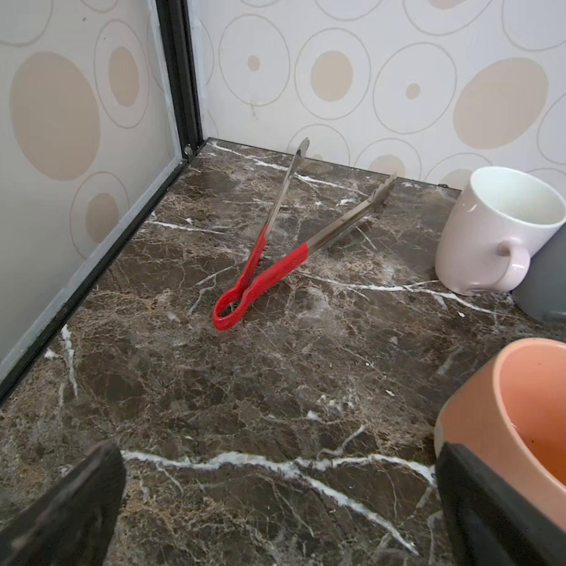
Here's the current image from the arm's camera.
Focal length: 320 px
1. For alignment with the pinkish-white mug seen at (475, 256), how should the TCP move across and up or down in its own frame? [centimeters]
right: 17.9, then down: 2.1
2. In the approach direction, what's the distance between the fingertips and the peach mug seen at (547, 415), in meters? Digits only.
0.095
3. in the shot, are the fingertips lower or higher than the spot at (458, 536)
higher
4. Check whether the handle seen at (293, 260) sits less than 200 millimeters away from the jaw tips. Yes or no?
no
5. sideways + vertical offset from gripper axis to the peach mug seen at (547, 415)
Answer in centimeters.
right: 18.8, then down: 8.9
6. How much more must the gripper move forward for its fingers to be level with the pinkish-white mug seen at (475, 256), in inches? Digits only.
8.0
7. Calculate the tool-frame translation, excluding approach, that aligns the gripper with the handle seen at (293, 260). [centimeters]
right: 1.5, then down: 3.6
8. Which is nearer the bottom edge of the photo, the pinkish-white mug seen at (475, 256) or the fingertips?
the fingertips
